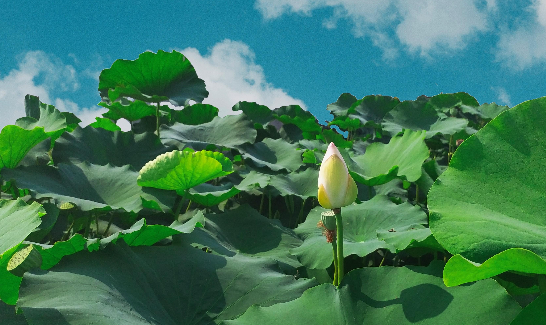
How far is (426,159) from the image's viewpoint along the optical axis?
191cm

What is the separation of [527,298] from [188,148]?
4.82 feet

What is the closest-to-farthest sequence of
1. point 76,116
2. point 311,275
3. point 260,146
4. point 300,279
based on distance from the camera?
1. point 300,279
2. point 311,275
3. point 260,146
4. point 76,116

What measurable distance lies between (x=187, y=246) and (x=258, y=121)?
261cm

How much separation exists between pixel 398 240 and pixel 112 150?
1.65m

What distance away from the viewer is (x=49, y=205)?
5.12 feet

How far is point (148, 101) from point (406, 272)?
7.47 feet

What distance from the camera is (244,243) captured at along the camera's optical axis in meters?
1.60

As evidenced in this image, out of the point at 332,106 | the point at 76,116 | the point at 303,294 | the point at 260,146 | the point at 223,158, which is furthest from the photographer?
the point at 332,106

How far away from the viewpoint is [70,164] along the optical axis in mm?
1826

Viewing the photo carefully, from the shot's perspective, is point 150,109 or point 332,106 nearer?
point 150,109

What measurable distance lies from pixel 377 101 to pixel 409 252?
101 inches

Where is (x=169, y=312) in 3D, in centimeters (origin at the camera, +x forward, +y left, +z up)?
(103, 25, -36)

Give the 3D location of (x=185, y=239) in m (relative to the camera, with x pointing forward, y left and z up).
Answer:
(1.23, 0.25, -0.22)

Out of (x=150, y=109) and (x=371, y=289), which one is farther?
(x=150, y=109)

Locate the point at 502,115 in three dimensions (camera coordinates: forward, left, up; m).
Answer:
(0.98, -0.53, 0.11)

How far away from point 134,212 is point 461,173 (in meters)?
1.08

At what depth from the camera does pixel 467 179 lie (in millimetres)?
933

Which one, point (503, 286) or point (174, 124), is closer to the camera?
point (503, 286)

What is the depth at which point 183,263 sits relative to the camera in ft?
3.74

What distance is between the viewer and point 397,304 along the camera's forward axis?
0.85m

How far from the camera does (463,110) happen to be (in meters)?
3.18

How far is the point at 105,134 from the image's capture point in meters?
2.23
